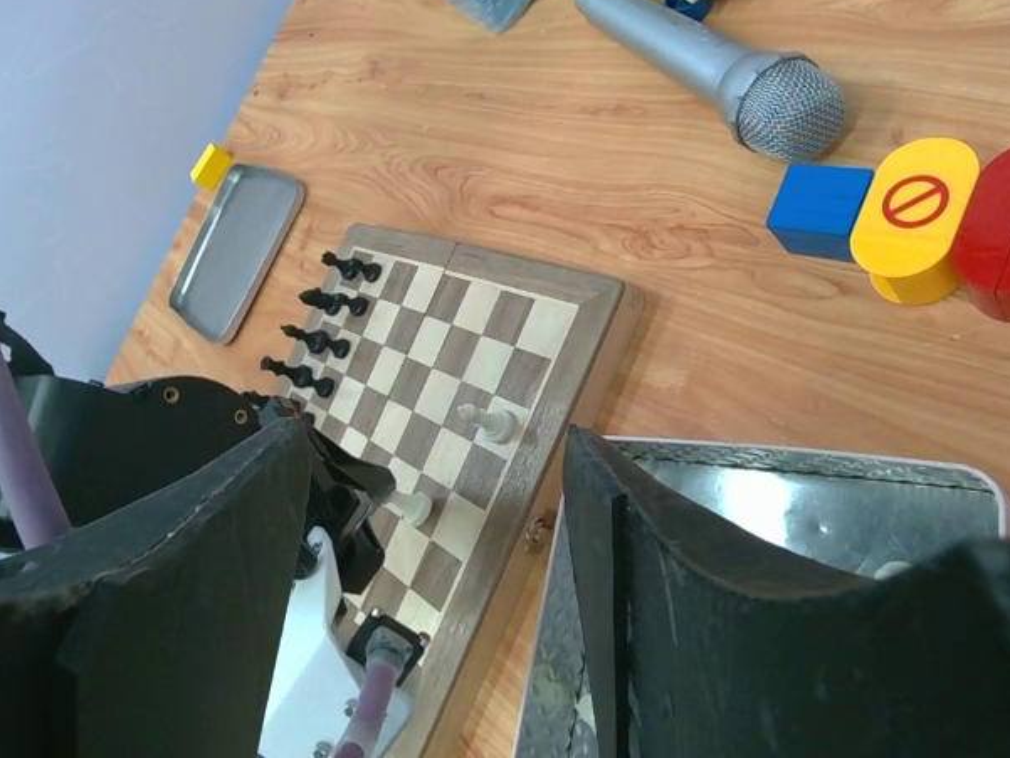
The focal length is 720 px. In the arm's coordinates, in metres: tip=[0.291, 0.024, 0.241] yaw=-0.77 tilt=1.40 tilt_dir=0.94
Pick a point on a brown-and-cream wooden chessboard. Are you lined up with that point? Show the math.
Brown-and-cream wooden chessboard: pixel (491, 330)
Spot straight below the gripper: (790, 581)
Error right in the image ≈ -0.141 m
Error up in the image ≈ 0.161 m
Image right, in the arm's axes = (cos(yaw), sin(yaw)) = (cos(-0.77), sin(-0.77)) = (0.718, -0.696)
Image up, in the arm's axes = (-sin(yaw), cos(yaw)) = (0.696, 0.718)
Move = error right · image right + error up · image up = -0.141 · (0.718, -0.696) + 0.161 · (0.696, 0.718) = (0.011, 0.214) m
Goal = tip + move = (0.291, 0.024) + (0.011, 0.214) = (0.302, 0.238) m
Length of the move = √(0.011² + 0.214²) = 0.214 m
Lined up (within 0.02 m)? 0.214 ≥ 0.02, so no
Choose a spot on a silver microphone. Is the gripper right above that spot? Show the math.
Silver microphone: pixel (778, 98)
Spot straight below the gripper: (790, 581)
Error right in the image ≈ 0.052 m
Error up in the image ≈ 0.206 m
Image right, in the arm's axes = (cos(yaw), sin(yaw)) = (cos(-0.77), sin(-0.77)) = (0.718, -0.696)
Image up, in the arm's axes = (-sin(yaw), cos(yaw)) = (0.696, 0.718)
Move = error right · image right + error up · image up = 0.052 · (0.718, -0.696) + 0.206 · (0.696, 0.718) = (0.181, 0.112) m
Goal = tip + move = (0.291, 0.024) + (0.181, 0.112) = (0.472, 0.136) m
Length of the move = √(0.181² + 0.112²) = 0.213 m
Lined up (within 0.02 m)? 0.213 ≥ 0.02, so no
